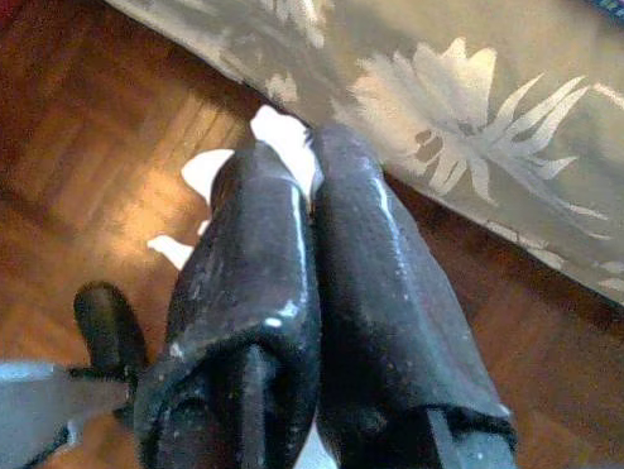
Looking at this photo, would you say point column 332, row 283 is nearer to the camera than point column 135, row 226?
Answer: yes
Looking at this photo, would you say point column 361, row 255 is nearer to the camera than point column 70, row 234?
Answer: yes
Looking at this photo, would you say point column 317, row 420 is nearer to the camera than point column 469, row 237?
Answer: yes
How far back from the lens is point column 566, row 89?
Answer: I'd say 0.257 meters.
